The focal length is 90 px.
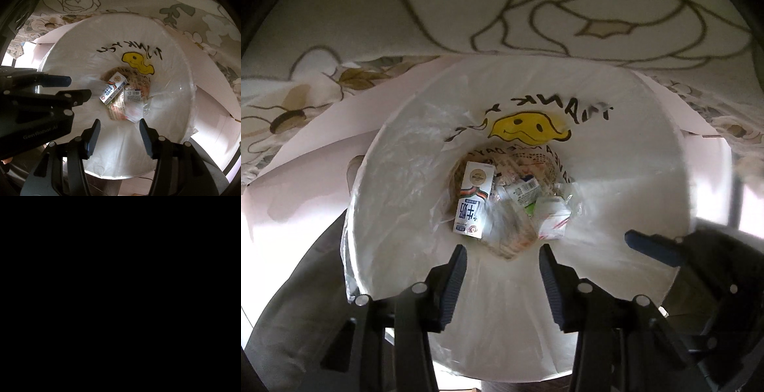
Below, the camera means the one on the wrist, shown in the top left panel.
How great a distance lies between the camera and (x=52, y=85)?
0.11 m

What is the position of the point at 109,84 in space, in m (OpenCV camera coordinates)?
(-0.036, -0.052, 0.335)

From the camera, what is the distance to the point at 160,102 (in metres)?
0.18

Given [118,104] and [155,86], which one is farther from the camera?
[118,104]

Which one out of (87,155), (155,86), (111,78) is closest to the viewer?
(87,155)

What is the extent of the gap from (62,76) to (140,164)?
18.1 centimetres

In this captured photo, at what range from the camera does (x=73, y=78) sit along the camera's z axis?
20.7cm

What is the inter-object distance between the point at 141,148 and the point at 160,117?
0.223 feet

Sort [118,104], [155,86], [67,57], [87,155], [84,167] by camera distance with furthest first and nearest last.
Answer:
[118,104]
[155,86]
[67,57]
[84,167]
[87,155]

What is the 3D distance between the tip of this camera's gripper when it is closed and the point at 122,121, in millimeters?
219

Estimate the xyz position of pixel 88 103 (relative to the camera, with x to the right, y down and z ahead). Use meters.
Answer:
(-0.102, 0.014, 0.294)

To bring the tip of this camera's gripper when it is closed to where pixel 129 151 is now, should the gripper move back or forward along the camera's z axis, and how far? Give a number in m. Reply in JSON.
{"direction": "forward", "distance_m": 0.031}

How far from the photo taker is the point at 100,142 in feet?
0.67

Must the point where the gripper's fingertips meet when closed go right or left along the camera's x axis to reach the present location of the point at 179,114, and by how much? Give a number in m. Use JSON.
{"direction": "right", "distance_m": 0.071}

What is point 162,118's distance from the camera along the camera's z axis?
0.475 ft

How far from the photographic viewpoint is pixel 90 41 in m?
0.15

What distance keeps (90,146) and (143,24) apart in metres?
0.15

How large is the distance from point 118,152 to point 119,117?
0.19 meters

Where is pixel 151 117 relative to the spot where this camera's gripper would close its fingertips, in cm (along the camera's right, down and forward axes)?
(7.2, 0.6, 7.5)

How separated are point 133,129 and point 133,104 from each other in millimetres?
93

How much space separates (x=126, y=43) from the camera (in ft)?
0.54

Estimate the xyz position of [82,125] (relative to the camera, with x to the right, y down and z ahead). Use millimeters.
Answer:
(-97, 68, 222)

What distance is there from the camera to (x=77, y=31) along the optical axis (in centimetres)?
11.0

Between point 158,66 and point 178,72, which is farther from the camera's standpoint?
point 158,66

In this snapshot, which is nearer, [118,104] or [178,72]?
[178,72]

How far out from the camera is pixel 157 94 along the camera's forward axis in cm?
19.0

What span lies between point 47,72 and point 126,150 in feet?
0.73
